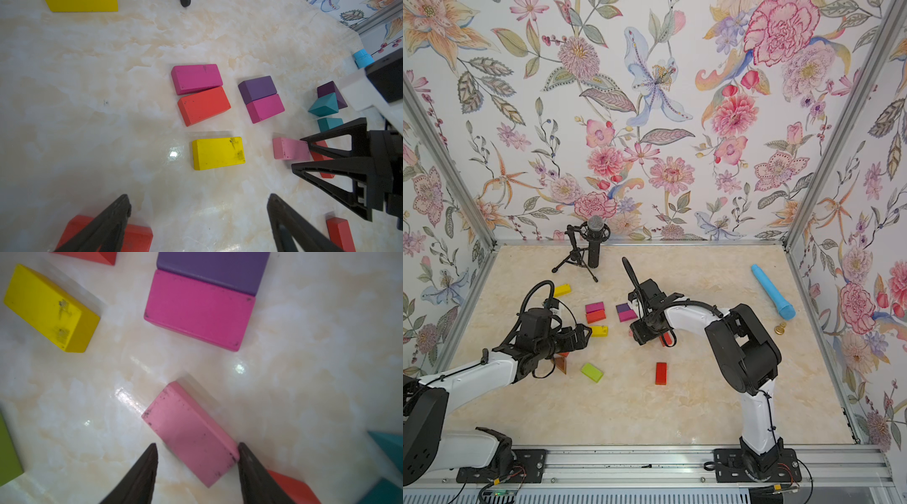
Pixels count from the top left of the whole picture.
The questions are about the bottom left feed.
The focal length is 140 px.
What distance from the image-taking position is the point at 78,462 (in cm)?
11.9

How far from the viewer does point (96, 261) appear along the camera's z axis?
101 millimetres

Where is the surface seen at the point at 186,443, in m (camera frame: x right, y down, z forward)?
(-0.006, 0.039, 0.084)

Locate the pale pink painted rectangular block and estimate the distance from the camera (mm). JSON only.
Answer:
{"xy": [187, 433], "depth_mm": 83}

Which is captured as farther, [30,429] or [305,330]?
[30,429]

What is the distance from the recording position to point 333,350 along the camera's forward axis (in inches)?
3.36

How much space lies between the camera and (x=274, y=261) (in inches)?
3.40

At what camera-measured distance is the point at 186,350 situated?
9.8cm

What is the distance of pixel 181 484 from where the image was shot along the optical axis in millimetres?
107

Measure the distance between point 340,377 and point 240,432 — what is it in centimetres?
6.8

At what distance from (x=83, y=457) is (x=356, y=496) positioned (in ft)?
0.651

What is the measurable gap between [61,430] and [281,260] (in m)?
0.202

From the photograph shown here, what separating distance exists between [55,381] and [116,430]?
0.065 meters

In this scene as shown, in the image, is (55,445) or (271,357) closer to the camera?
(271,357)

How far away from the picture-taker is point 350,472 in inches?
3.50

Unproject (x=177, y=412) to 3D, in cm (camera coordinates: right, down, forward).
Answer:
(-1.2, 2.2, 8.3)

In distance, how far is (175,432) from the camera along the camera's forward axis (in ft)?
0.275

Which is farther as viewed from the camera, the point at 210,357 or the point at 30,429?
the point at 30,429
